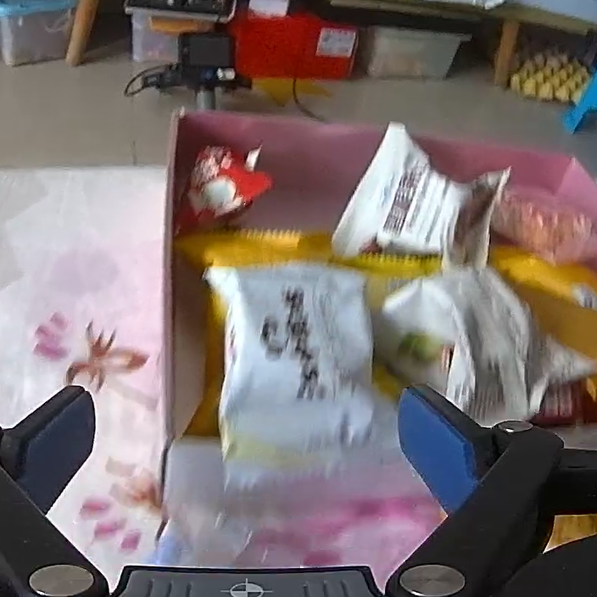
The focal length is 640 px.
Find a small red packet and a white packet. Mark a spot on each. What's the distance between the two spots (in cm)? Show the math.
Small red packet: pixel (223, 186), depth ≈ 29.7 cm
White packet: pixel (407, 209), depth ≈ 28.8 cm
Gap across the image ≈ 8.6 cm
Depth gap = 29.7 - 28.8 = 0.9 cm
Distance = √(gap across the image² + depth gap²) = √(8.6² + 0.9²) = 8.6 cm
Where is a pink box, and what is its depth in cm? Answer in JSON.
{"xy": [317, 163], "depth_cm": 35.0}
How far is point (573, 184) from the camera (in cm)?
36.1
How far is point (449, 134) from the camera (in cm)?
110.1
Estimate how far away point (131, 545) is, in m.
0.205
